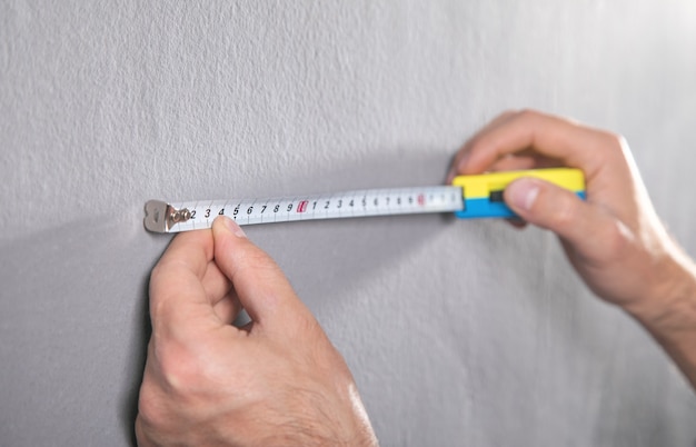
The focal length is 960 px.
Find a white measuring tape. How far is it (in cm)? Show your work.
Location: (358, 201)
Endpoints: (145, 221), (582, 185)
Size in the image = √((582 - 145)² + (221 - 185)²) = 438 px
True size ≈ 33.4 cm
Depth = focal length × true size / size in the image = 960 × 33.4 / 438 = 73.2 cm
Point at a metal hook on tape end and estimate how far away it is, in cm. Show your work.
Location: (163, 216)
Endpoints: (145, 216), (190, 216)
Size in the image = 190 - 145 = 45 px
True size ≈ 3.1 cm
Depth = focal length × true size / size in the image = 960 × 3.1 / 45 = 66.1 cm
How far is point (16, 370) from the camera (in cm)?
59.6
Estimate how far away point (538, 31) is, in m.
0.948
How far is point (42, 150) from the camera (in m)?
0.590
